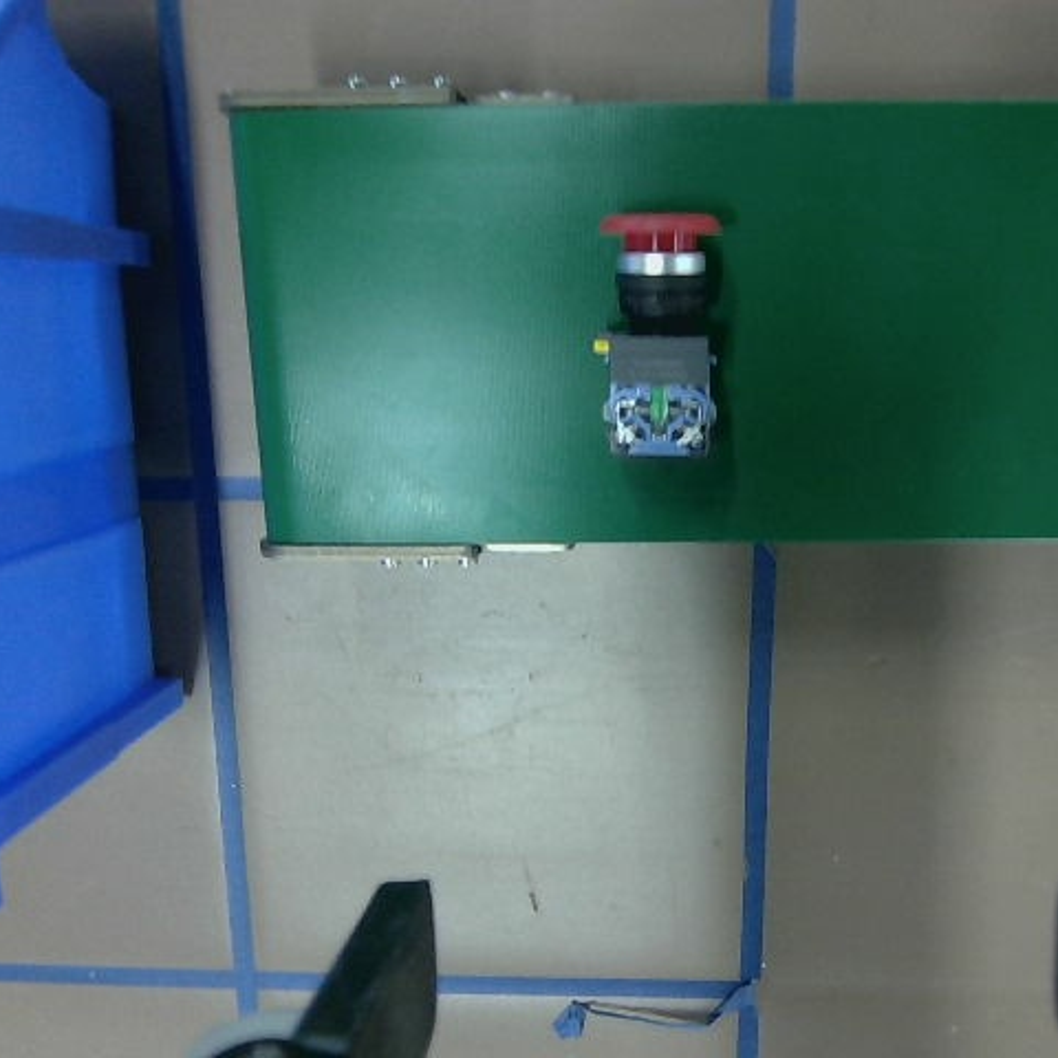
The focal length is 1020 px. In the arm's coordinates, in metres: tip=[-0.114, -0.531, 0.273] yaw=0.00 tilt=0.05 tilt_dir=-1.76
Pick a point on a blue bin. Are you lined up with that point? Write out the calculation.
Blue bin: pixel (65, 688)
Spot straight below the gripper: (715, 558)
Error right in the image ≈ -0.246 m
Error up in the image ≈ -0.032 m
Image right, in the arm's axes = (cos(yaw), sin(yaw)) = (cos(0.00), sin(0.00)) = (1.000, 0.000)
Image up, in the arm's axes = (-sin(yaw), cos(yaw)) = (0.000, 1.000)
Move = error right × image right + error up × image up = -0.246 × (1.000, 0.000) + (-0.032) × (0.000, 1.000) = (-0.246, -0.032) m
Target = tip + move = (-0.114, -0.531) + (-0.246, -0.032) = (-0.360, -0.563) m
Length of the move = √((-0.246)² + (-0.032)²) = 0.248 m
Lined up (within 0.02 m)? 0.248 ≥ 0.02, so no
